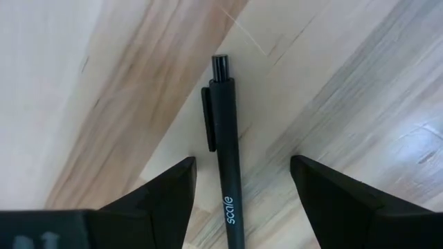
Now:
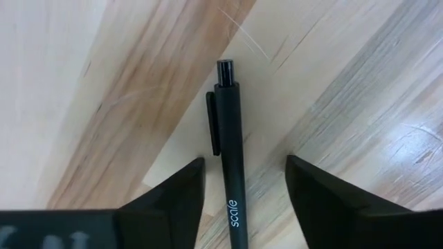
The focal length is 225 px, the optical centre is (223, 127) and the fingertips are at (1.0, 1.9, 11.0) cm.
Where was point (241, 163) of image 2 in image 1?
[236, 159]
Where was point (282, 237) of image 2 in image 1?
[280, 235]
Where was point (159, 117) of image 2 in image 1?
[156, 111]
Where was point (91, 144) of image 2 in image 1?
[90, 137]
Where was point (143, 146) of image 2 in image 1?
[140, 140]
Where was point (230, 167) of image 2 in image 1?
[225, 164]
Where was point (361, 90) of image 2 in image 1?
[361, 87]
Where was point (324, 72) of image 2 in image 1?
[322, 68]
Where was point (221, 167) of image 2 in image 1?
[217, 163]
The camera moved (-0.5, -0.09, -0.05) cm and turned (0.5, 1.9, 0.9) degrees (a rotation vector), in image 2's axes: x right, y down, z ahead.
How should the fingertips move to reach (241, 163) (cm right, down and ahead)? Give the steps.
Match in image 1: (236, 159)
Lens distortion: small
Without the rotation = (236, 159) rotated by (-0.5, -1.9, -0.9) degrees = (229, 161)
Parallax in x = 229 - 241 = -12 px
Pixels from centre = 229 - 223 = 6 px
Depth = (focal length * move right - pixels from centre * move ahead) / parallax = (225 * (-0.5) - 6 * (-0.05)) / (-12) = (-112.5 - (-0.3)) / (-12) = -112.2 / (-12) = 9.3 cm
Right of the camera = (x - centre x) * depth / focal length = (241 - 223) * 9.3 / 225 = 0.7 cm
Down from the camera = (y - centre y) * depth / focal length = (163 - 127) * 9.3 / 225 = 1.5 cm
Offset = (right, down, depth) - fingertips = (0.7, 1.5, 9.3) - (1.0, 1.9, 11.0) = (-0.3, -0.4, -1.7) cm
Between the fingers? yes
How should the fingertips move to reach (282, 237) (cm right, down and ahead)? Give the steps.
Match in image 1: (280, 235)
Lens distortion: small
Without the rotation = (280, 235) rotated by (-0.5, -1.9, -0.9) degrees = (274, 236)
Parallax in x = 274 - 282 = -8 px, too small to triangulate
Estimated depth: about 12.9 cm
Right of the camera = (x - centre x) * depth / focal length = (282 - 223) * 12.9 / 225 = 3.4 cm
Down from the camera = (y - centre y) * depth / focal length = (237 - 127) * 12.9 / 225 = 6.3 cm
Offset = (right, down, depth) - fingertips = (3.4, 6.3, 12.9) - (1.0, 1.9, 11.0) = (2.4, 4.4, 1.9) cm
Between the fingers? no
